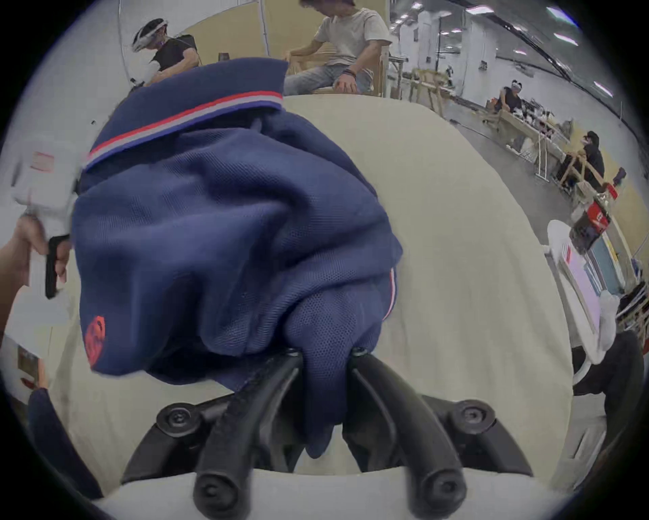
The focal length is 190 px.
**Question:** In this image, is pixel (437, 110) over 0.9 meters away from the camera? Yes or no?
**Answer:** Yes

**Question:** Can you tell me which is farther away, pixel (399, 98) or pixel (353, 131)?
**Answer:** pixel (399, 98)

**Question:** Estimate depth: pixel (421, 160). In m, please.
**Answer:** 0.221

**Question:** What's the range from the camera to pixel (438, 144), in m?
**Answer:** 0.265

